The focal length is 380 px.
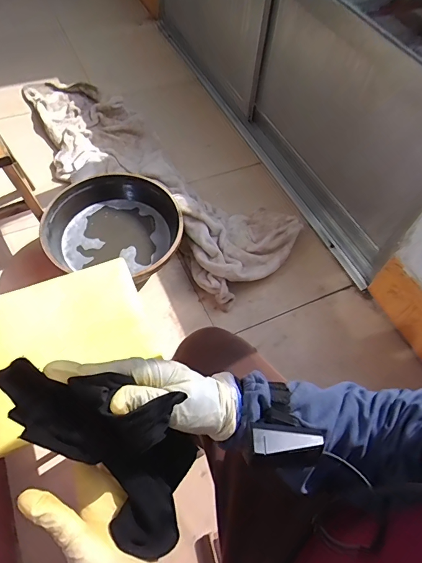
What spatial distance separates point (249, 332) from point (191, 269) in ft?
0.82

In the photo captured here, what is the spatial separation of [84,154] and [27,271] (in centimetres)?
49.8

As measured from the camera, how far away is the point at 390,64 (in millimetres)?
894

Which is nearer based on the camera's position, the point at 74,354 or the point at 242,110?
the point at 74,354

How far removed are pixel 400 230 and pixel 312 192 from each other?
41.4 centimetres

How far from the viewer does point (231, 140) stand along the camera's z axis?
57.77 inches

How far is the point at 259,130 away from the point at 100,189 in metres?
0.69

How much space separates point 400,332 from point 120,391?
97.4 cm

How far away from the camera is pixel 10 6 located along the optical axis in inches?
75.94

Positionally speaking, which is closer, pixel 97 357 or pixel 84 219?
pixel 97 357

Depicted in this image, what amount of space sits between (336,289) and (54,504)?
1.00 meters

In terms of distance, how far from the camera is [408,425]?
0.35 m

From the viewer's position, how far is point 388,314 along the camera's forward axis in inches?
43.45

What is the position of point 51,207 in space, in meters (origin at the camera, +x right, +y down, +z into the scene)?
(-0.451, -0.208, 1.078)

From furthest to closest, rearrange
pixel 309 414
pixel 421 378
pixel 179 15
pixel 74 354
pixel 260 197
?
1. pixel 179 15
2. pixel 260 197
3. pixel 421 378
4. pixel 74 354
5. pixel 309 414

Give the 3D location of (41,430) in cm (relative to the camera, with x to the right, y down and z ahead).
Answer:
(-13.9, 12.2, 31.3)

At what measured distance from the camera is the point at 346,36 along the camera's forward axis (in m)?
0.98

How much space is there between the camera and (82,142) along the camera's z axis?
4.534ft

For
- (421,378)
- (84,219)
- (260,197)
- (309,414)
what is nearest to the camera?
(309,414)

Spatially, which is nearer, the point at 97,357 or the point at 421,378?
the point at 97,357

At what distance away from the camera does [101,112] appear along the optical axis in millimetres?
1465

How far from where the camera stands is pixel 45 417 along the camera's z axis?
1.033ft

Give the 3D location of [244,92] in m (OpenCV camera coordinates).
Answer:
(0.129, -0.719, 1.453)
